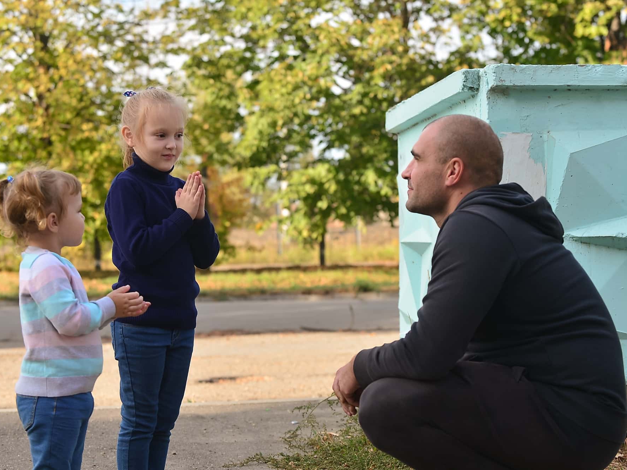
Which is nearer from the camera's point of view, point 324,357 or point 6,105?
point 324,357

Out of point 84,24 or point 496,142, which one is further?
point 84,24

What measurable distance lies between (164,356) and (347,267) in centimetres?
1619

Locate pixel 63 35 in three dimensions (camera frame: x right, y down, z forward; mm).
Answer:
(-5429, -4352, 16059)

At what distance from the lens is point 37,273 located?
2.66 m

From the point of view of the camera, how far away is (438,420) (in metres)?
2.36

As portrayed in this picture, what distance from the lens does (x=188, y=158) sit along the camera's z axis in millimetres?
19699

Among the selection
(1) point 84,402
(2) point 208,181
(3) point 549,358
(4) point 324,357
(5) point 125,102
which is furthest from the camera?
(2) point 208,181

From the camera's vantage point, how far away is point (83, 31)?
16.0 metres

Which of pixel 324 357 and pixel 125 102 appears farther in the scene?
pixel 324 357

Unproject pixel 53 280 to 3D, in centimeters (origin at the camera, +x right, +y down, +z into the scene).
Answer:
(-93, 17, 265)

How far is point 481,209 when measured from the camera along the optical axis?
2287 mm

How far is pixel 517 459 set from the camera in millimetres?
2313

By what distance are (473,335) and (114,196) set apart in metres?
1.54

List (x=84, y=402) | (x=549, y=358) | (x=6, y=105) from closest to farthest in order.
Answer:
(x=549, y=358) < (x=84, y=402) < (x=6, y=105)

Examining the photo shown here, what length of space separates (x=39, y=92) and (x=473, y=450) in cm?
1526

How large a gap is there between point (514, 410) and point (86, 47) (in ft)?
50.6

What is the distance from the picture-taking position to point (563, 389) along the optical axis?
2.27 m

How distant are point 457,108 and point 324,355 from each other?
462 centimetres

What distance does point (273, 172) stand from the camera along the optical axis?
55.9ft

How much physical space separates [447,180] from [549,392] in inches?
30.2

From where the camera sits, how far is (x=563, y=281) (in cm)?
228

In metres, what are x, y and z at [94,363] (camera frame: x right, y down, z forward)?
(-0.83, 0.48, 2.78)
